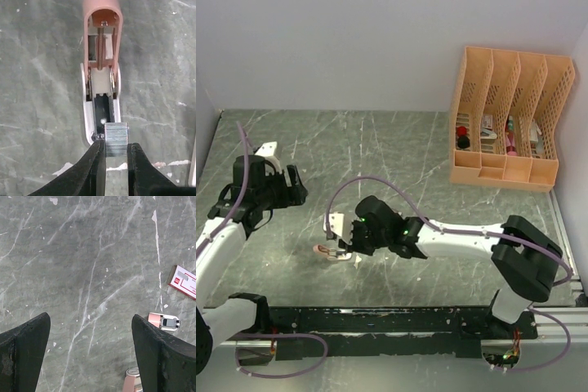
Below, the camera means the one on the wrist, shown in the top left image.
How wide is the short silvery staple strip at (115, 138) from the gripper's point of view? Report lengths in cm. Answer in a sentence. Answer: The short silvery staple strip at (115, 138) is approximately 1.2 centimetres in width.
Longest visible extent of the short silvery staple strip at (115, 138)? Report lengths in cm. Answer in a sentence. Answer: The object referred to as the short silvery staple strip at (115, 138) is roughly 1.8 centimetres long.
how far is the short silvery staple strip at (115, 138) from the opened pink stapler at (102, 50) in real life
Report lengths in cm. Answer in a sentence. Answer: The distance separating the opened pink stapler at (102, 50) and the short silvery staple strip at (115, 138) is roughly 6.6 centimetres.
